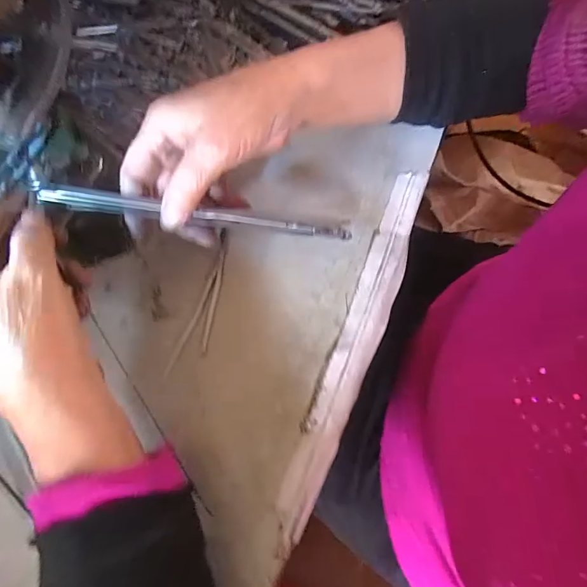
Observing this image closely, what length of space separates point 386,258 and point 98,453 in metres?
0.21

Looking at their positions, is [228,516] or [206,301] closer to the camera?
[228,516]

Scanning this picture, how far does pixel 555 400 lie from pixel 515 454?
1.25 inches

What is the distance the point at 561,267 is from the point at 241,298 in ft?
0.63

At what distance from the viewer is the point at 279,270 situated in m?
0.29

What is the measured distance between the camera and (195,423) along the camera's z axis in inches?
9.83

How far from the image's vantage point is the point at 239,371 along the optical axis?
0.27 m

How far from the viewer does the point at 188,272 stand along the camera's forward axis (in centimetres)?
28.5

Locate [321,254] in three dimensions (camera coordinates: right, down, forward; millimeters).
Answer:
(20, -28, 288)

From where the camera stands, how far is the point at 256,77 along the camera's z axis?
23.1cm

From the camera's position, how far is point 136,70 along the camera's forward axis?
0.34m

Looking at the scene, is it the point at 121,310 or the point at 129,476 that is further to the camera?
the point at 121,310

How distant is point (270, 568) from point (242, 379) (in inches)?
4.14

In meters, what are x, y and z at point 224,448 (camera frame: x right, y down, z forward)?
(-0.041, 0.093, 0.245)

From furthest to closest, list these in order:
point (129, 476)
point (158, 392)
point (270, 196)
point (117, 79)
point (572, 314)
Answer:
point (117, 79)
point (270, 196)
point (158, 392)
point (572, 314)
point (129, 476)

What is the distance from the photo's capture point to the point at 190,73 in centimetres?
35.0

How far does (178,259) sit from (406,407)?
0.21m

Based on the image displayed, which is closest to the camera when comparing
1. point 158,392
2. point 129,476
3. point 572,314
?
point 129,476

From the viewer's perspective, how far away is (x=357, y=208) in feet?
0.99

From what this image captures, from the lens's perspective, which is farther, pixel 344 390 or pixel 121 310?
pixel 121 310

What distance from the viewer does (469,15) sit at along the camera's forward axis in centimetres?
26.0

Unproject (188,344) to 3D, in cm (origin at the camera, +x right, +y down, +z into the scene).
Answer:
(-7.0, 3.4, 27.1)

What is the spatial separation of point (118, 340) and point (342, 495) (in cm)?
24.7
